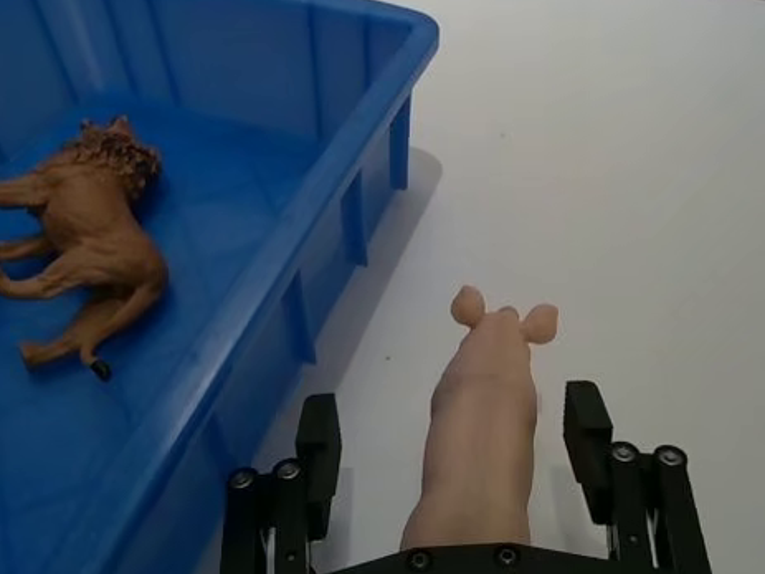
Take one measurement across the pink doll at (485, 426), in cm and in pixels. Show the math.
Actual size ≈ 2.7 cm
Edges: (431, 415), (532, 437)
Apparent size = sqrt((532 - 431)^2 + (437 - 415)^2) = 103 px
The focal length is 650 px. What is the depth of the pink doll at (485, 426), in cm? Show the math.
Depth = focal length * actual size / apparent size = 650 * 2.7 / 103 = 17.0 cm
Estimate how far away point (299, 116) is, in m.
0.289
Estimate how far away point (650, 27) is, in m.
0.391
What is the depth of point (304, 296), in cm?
19.3
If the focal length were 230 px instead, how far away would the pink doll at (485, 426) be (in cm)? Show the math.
Depth = focal length * actual size / apparent size = 230 * 2.7 / 103 = 6.0 cm
